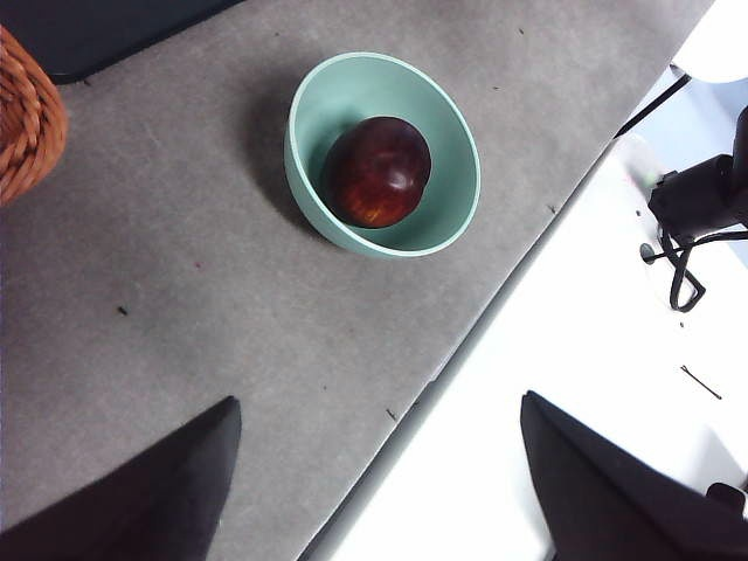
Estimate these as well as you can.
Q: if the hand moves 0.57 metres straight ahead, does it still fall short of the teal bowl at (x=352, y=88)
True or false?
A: False
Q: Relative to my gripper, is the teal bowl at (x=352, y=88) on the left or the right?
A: Left
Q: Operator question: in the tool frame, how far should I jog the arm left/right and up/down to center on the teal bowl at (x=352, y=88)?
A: 0.020 metres to the left, 0.068 metres up
